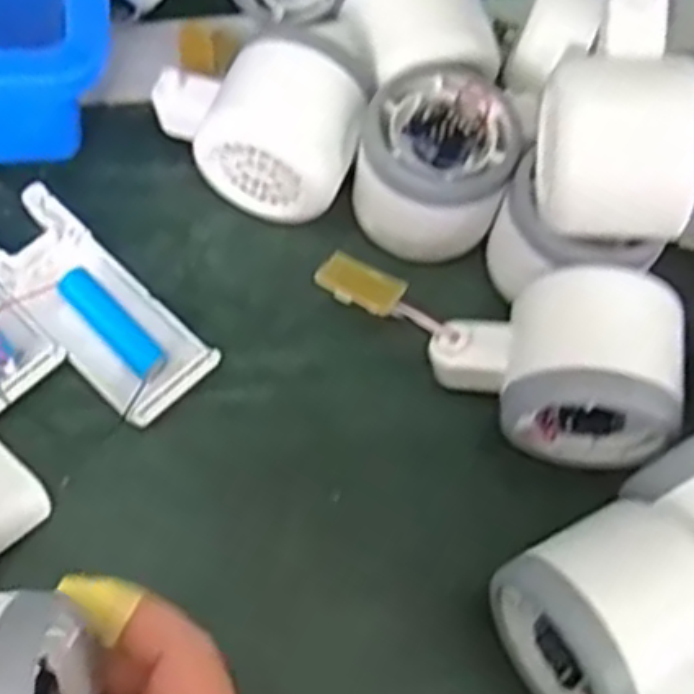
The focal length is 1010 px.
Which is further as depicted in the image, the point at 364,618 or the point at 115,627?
the point at 364,618

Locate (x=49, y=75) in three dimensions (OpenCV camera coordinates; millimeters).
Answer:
(-103, -94, 344)

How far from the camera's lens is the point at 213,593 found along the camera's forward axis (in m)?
0.346

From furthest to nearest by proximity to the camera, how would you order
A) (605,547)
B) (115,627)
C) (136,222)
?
1. (136,222)
2. (605,547)
3. (115,627)

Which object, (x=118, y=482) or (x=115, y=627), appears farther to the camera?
(x=118, y=482)

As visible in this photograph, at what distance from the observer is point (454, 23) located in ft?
1.284

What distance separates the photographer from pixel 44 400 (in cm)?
36.5

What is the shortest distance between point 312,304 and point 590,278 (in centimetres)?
10.6

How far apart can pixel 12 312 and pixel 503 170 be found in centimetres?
18.8

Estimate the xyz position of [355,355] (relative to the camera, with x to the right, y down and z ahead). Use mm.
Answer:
(3, 3, 389)

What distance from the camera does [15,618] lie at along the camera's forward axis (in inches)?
10.09

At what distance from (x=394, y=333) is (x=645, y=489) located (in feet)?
0.359

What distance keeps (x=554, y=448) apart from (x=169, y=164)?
0.624ft

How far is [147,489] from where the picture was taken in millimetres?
357

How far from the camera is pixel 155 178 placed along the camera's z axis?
411mm

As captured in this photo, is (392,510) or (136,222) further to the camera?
(136,222)

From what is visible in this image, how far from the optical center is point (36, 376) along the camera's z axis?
0.363m

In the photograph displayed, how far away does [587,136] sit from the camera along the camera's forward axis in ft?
1.049

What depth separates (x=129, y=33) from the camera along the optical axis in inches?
17.07

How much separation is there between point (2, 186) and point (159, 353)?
0.104m

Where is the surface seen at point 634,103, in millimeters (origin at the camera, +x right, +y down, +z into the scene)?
(88, -75, 315)

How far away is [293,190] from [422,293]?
0.218 ft

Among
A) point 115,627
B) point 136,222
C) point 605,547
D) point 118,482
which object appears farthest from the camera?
point 136,222
